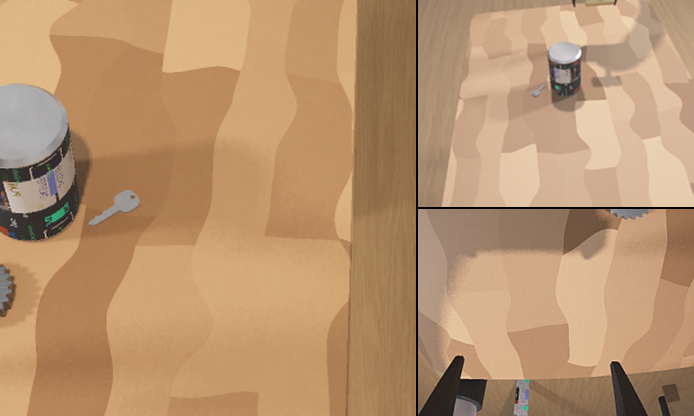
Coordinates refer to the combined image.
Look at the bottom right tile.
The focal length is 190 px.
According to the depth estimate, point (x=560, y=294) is 208 millimeters from the camera.
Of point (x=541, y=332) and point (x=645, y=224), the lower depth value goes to point (x=645, y=224).
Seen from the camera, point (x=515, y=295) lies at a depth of 206 millimeters.
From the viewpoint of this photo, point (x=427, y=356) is 266 millimeters away.
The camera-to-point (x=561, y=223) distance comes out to 160 millimeters.
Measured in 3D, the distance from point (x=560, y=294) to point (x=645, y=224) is 115 millimeters.
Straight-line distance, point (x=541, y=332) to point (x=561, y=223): 135 millimeters.
